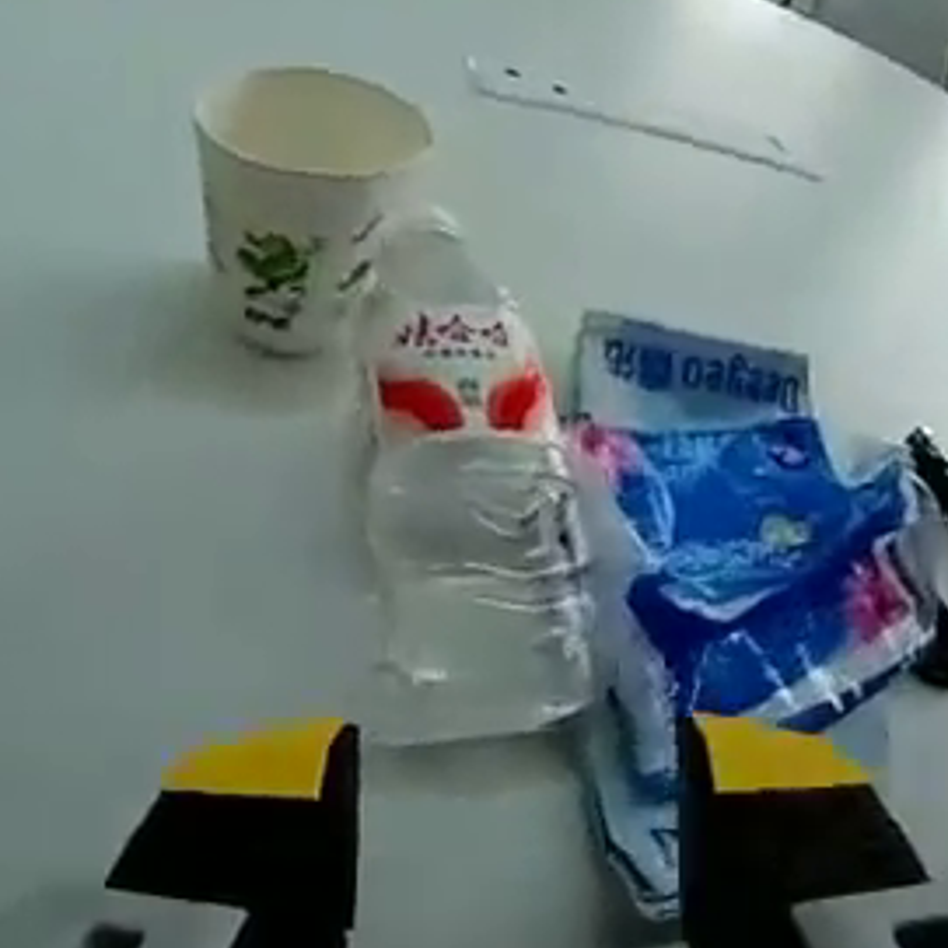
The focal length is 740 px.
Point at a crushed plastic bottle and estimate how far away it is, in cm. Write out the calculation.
Position in the image: (470, 487)
Opposite edges: (369, 479), (571, 479)
Apparent span = 571 - 369 = 202 px
Actual span: about 5.3 cm
Distance from the camera = focal length * actual span / apparent span = 740 * 5.3 / 202 = 19.4 cm
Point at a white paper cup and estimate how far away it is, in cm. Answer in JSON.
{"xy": [306, 260], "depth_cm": 21.1}
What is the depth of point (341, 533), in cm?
21.4
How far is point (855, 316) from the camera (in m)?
0.405
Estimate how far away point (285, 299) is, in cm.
22.3
